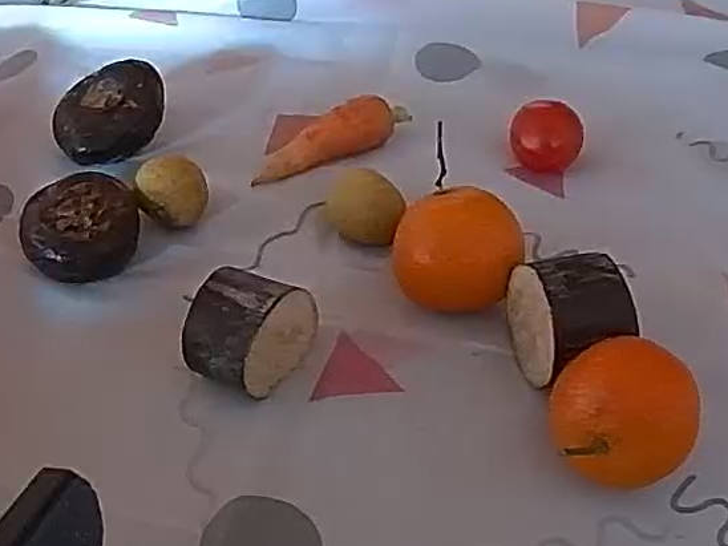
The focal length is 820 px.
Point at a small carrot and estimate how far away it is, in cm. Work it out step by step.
Location: (364, 120)
Opposite edges: (269, 154), (401, 110)
Span in the image = √((401 − 269)² + (154 − 110)²) = 139 px
True span ≈ 5.5 cm
Depth = focal length × true span ÷ span in the image = 820 × 5.5 ÷ 139 = 32.4 cm
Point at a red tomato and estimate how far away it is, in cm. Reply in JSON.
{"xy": [542, 132], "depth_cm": 30.9}
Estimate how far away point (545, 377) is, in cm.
22.2
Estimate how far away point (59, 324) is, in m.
0.240
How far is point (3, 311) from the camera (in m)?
0.243
